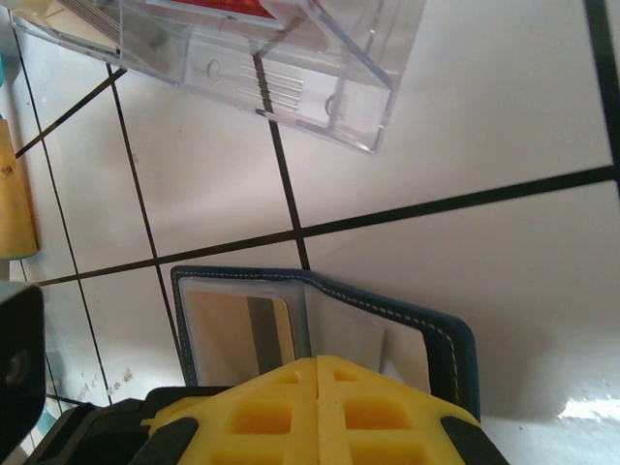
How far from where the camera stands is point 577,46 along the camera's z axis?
9.1 centimetres

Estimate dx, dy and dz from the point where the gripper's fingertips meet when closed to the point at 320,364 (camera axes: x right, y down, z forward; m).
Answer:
(0.000, -0.006, -0.009)

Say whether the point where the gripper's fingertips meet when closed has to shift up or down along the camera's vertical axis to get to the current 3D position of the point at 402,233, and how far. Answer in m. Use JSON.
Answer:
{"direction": "up", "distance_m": 0.035}

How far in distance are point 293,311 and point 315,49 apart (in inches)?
3.79

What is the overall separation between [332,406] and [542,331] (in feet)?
0.238

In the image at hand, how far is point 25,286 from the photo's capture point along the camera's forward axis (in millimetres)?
107

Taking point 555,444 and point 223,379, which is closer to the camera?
point 555,444

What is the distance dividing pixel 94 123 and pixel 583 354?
0.820 feet

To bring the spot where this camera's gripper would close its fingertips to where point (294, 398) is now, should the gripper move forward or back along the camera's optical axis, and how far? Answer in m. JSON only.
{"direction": "back", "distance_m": 0.023}

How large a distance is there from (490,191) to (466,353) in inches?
1.94

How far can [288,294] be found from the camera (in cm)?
15.2

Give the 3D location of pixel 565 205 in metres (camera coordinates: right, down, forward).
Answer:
(0.066, -0.008, 0.098)

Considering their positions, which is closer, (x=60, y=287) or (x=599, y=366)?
(x=599, y=366)

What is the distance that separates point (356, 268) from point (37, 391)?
0.109m

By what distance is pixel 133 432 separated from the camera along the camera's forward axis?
0.126 metres

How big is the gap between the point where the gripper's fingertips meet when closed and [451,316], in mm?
51

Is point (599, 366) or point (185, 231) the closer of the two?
point (599, 366)

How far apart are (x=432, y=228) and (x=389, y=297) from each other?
29 millimetres

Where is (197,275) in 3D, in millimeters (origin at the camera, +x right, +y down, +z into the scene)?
(-55, 19, 188)

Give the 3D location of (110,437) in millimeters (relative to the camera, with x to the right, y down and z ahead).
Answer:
(-66, 67, 126)

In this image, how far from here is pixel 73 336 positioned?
0.288 m

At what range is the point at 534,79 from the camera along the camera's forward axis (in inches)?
3.81

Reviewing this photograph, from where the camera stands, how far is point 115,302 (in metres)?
0.241

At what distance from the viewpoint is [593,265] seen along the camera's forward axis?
9.6 centimetres

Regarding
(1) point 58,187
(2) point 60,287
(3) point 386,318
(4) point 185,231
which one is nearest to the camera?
(3) point 386,318

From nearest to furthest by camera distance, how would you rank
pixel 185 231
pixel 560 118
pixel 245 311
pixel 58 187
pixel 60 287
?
pixel 560 118 < pixel 245 311 < pixel 185 231 < pixel 58 187 < pixel 60 287

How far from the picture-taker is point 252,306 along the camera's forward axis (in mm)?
165
